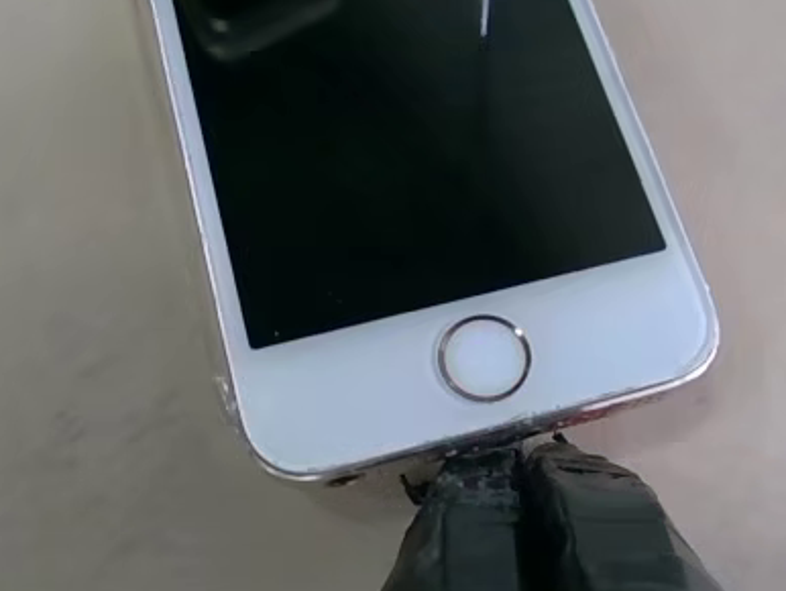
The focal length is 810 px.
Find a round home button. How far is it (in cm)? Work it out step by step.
Position in the image: (485, 355)
Opposite edges: (438, 359), (530, 359)
Size in the image = 530 - 438 = 92 px
Real size ≈ 1.1 cm
Depth = focal length · real size / size in the image = 810 · 1.1 / 92 = 9.7 cm
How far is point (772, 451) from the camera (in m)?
0.104
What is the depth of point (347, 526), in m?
0.098
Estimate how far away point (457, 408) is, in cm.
9.4
